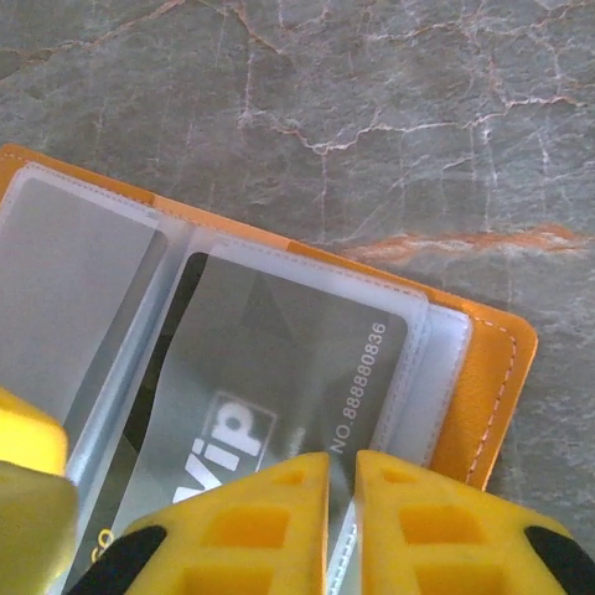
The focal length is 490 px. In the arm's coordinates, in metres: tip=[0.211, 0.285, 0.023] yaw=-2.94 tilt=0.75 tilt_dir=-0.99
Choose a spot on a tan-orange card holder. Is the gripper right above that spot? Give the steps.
Tan-orange card holder: pixel (495, 372)
Where the gripper would land: (348, 474)
Error right in the image ≈ 0.029 m
Error up in the image ≈ 0.020 m
Image right, in the arm's axes = (cos(yaw), sin(yaw)) = (cos(-2.94), sin(-2.94)) = (-0.980, -0.200)
Image up, in the arm's axes = (-sin(yaw), cos(yaw)) = (0.200, -0.980)
Move = error right × image right + error up × image up = 0.029 × (-0.980, -0.200) + 0.020 × (0.200, -0.980) = (-0.024, -0.025) m
Goal = tip + move = (0.211, 0.285) + (-0.024, -0.025) = (0.187, 0.260) m
Length of the move = √((-0.024)² + (-0.025)²) = 0.035 m
Lined up (within 0.02 m)? 0.035 ≥ 0.02, so no
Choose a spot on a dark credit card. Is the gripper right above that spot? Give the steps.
Dark credit card: pixel (270, 353)
Where the gripper would land: (348, 474)
Error right in the image ≈ -0.017 m
Error up in the image ≈ 0.024 m
Image right, in the arm's axes = (cos(yaw), sin(yaw)) = (cos(-2.94), sin(-2.94)) = (-0.980, -0.200)
Image up, in the arm's axes = (-sin(yaw), cos(yaw)) = (0.200, -0.980)
Move = error right × image right + error up × image up = -0.017 × (-0.980, -0.200) + 0.024 × (0.200, -0.980) = (0.021, -0.020) m
Goal = tip + move = (0.211, 0.285) + (0.021, -0.020) = (0.232, 0.265) m
Length of the move = √(0.021² + (-0.020)²) = 0.029 m
Lined up (within 0.02 m)? 0.029 ≥ 0.02, so no
